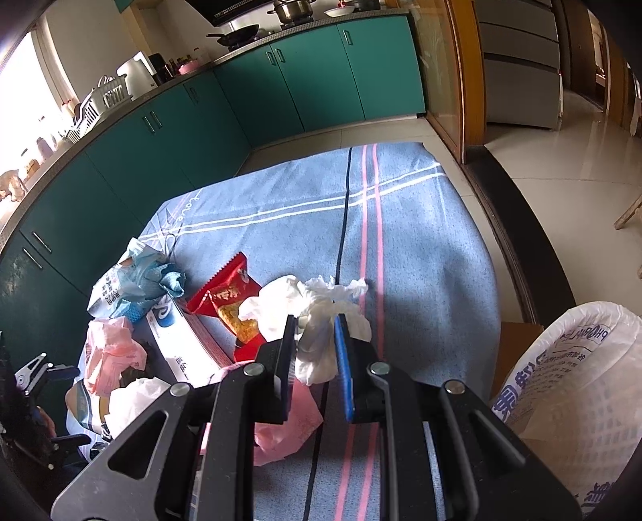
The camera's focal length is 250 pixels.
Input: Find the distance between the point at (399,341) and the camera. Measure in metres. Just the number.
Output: 0.157
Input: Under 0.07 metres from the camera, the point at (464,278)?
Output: no
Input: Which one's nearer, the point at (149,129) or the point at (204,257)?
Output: point at (204,257)
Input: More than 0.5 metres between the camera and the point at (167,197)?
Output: yes
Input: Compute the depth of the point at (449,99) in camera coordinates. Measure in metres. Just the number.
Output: 0.884
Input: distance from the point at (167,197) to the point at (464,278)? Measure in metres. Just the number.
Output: 1.144
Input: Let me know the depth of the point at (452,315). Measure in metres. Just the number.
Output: 0.152
